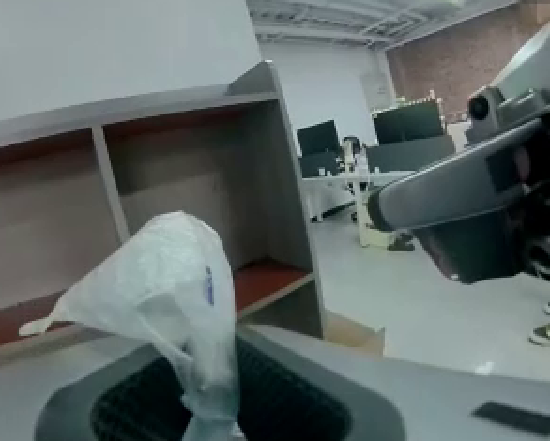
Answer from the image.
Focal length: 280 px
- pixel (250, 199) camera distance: 52 centimetres.
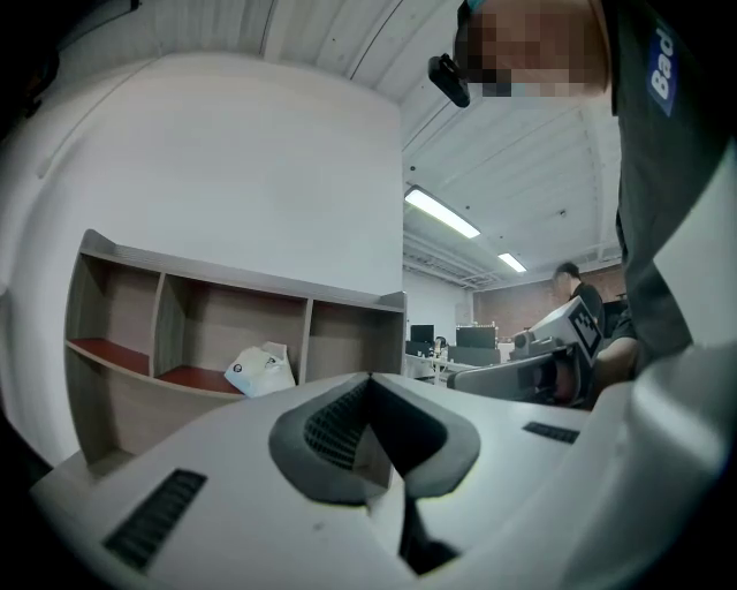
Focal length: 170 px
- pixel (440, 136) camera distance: 127 centimetres.
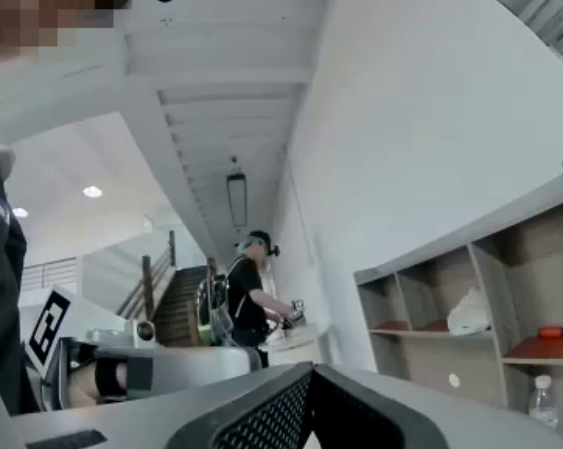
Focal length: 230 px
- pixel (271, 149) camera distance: 256 centimetres.
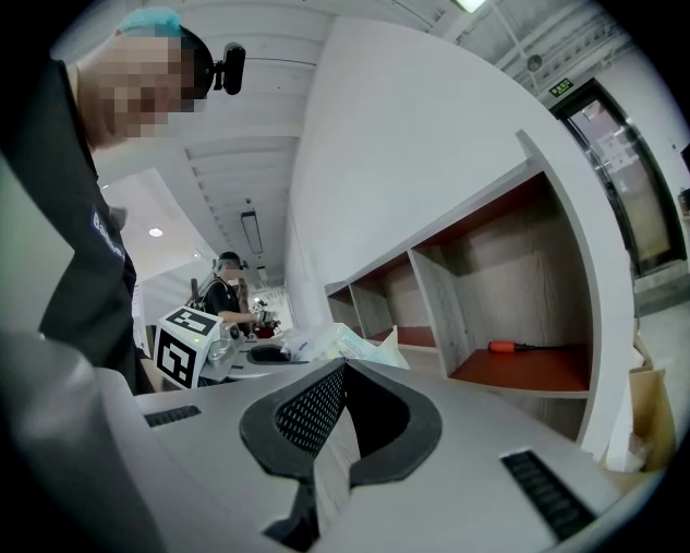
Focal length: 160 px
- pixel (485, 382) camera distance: 20 centimetres.
